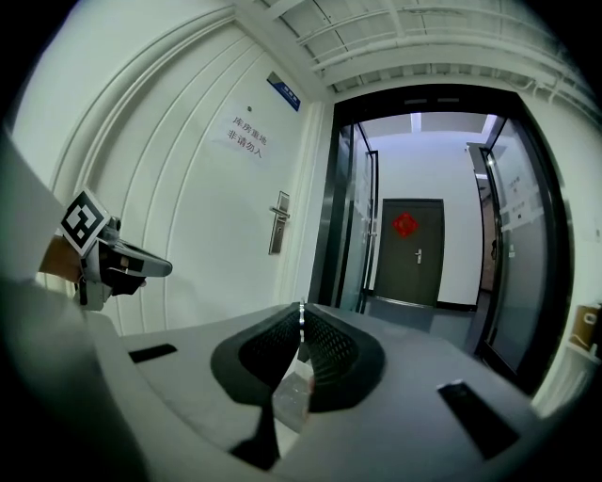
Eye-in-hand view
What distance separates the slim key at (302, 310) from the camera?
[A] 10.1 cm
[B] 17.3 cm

A

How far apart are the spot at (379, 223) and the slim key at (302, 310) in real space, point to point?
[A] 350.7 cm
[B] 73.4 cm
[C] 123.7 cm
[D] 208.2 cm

A

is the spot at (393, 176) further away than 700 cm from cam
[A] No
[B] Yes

A

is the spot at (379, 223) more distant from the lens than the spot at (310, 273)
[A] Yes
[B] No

A

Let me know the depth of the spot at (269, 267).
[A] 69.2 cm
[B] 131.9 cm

A

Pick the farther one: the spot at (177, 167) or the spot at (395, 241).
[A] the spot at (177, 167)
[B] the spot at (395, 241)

B

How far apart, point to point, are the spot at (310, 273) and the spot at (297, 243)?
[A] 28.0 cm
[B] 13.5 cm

A

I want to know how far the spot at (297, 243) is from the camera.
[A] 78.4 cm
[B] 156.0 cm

A

